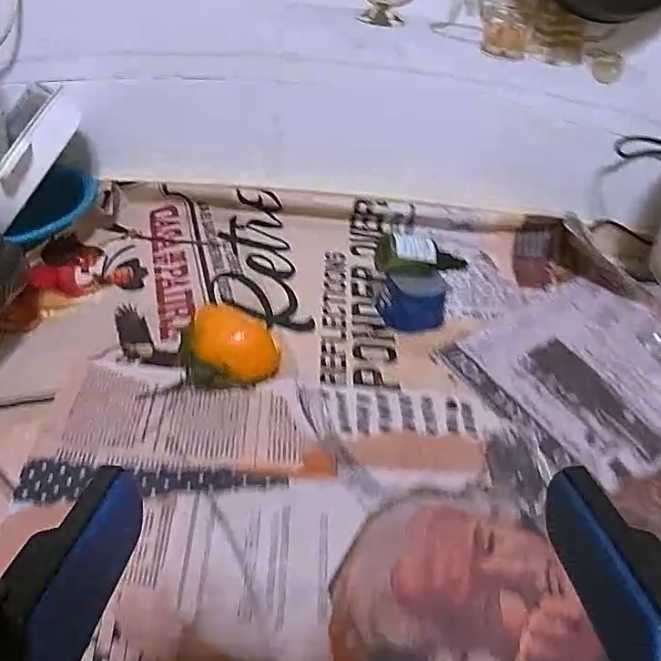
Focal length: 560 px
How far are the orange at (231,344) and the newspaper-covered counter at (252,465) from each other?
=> 9.8 cm
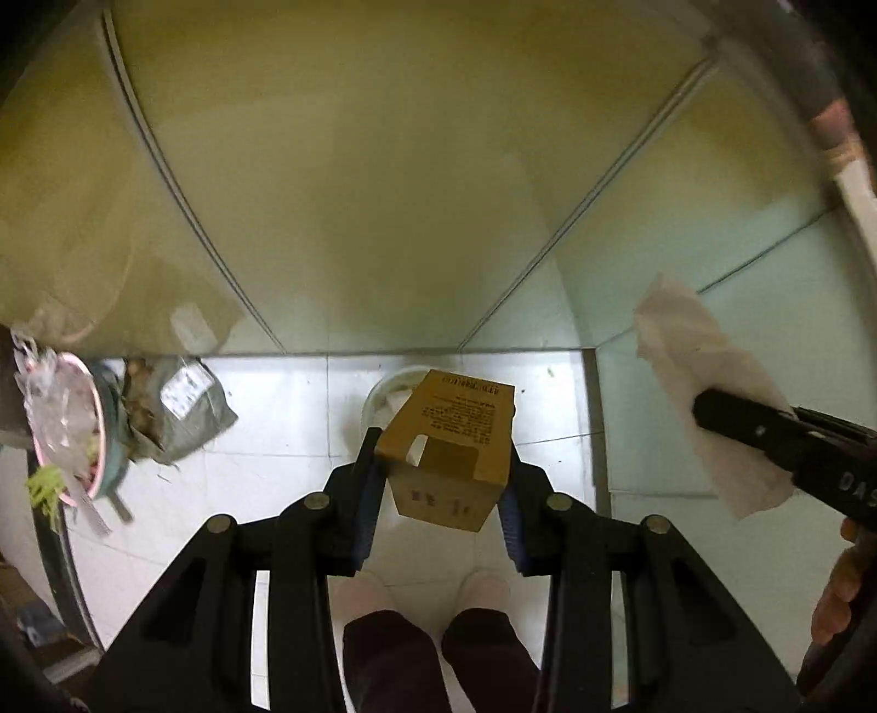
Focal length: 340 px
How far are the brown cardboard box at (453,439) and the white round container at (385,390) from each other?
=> 46.6 cm
